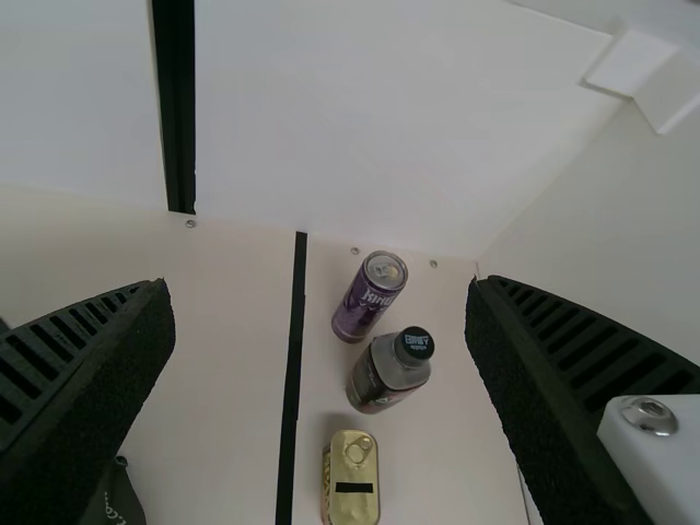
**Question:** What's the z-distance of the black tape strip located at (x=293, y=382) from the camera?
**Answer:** 55.4 centimeters

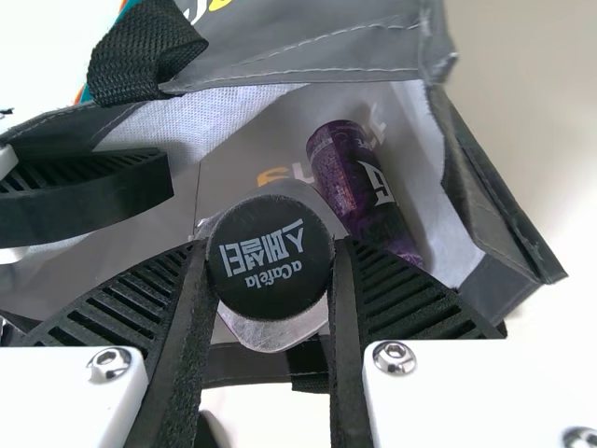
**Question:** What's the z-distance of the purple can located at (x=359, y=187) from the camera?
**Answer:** 26.6 centimeters

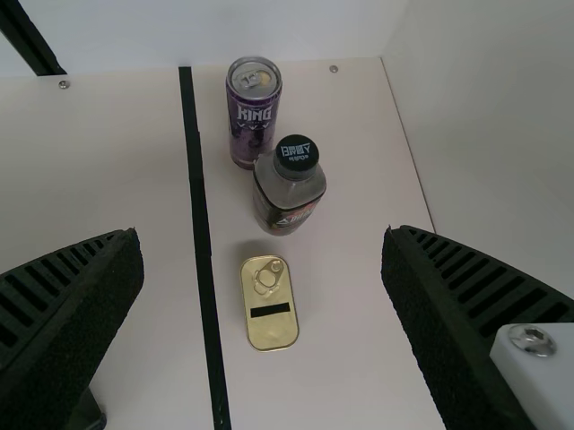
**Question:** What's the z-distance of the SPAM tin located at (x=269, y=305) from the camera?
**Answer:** 38.2 centimeters

